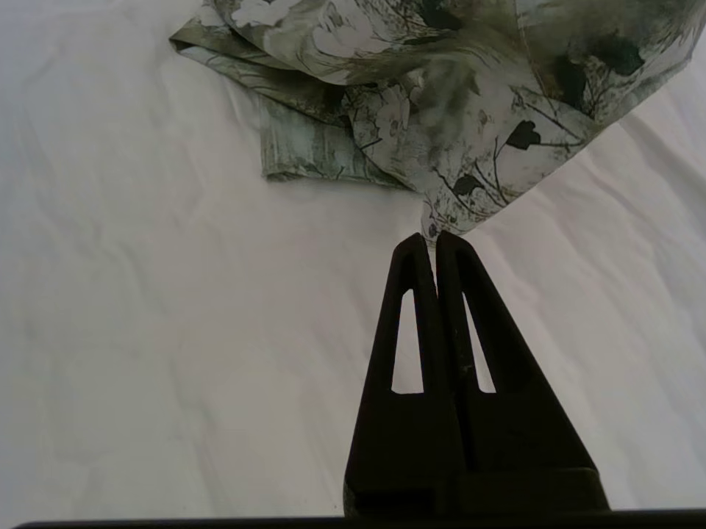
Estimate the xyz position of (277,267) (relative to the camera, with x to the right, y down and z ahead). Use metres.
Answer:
(-0.050, 0.002, 0.326)

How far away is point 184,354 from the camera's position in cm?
29.8

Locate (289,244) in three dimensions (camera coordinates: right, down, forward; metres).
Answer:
(-0.043, -0.014, 0.333)

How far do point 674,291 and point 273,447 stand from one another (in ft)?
1.08

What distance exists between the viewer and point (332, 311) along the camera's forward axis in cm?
32.1

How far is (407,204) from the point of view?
358mm

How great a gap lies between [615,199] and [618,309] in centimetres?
9.8

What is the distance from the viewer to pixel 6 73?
345mm

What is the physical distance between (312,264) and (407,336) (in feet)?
0.28

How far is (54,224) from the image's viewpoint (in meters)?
0.31

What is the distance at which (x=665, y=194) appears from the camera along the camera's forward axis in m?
0.40

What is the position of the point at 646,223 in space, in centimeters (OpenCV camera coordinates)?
(24.8, -3.5, 38.4)

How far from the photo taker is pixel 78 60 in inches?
14.10

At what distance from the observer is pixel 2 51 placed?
1.151 ft

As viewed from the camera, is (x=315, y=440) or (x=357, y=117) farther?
(x=357, y=117)

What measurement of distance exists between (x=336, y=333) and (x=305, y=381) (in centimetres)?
3.7

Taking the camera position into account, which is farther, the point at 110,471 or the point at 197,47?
the point at 197,47

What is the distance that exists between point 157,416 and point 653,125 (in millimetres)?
466

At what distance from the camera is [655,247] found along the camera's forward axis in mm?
377

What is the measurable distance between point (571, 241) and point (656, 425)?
0.488 ft
